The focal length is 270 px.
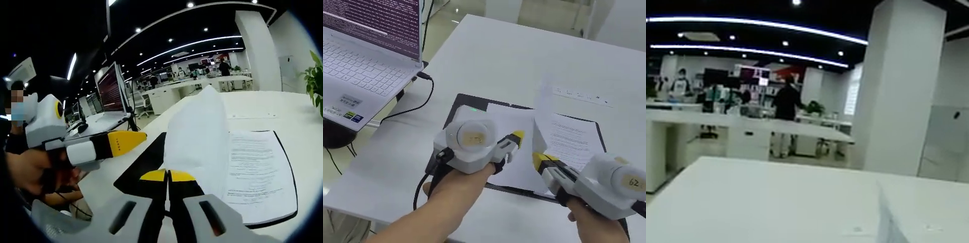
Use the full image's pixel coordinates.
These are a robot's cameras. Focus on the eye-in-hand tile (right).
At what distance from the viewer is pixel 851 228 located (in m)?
0.530

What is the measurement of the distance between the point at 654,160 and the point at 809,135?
157.0 cm

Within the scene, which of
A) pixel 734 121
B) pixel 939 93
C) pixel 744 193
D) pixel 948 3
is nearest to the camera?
pixel 744 193

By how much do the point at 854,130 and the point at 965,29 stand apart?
235.5 cm

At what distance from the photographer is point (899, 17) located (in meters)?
2.784

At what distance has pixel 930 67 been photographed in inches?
113.43

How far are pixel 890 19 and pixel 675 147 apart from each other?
292.7cm

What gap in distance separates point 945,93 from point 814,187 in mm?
3618

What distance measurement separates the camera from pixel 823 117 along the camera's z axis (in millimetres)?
5760

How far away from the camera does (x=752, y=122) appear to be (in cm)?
264.5

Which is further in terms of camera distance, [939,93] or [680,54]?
[680,54]

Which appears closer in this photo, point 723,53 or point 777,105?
point 777,105

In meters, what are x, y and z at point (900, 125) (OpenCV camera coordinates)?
(1.050, 0.021, 2.893)

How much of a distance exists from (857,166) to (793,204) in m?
2.430

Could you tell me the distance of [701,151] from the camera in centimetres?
420.5

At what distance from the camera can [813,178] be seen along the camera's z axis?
0.908m

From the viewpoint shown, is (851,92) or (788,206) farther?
(851,92)

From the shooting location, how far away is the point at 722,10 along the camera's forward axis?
4817 millimetres

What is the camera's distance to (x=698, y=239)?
40.8cm

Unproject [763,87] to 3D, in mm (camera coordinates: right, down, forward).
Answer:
(-884, -697, 5247)

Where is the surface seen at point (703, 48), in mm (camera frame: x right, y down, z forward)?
(-2671, -1947, 6227)

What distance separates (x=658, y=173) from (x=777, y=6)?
3.543 meters

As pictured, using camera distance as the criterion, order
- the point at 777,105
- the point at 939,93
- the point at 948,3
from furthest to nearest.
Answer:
1. the point at 777,105
2. the point at 939,93
3. the point at 948,3
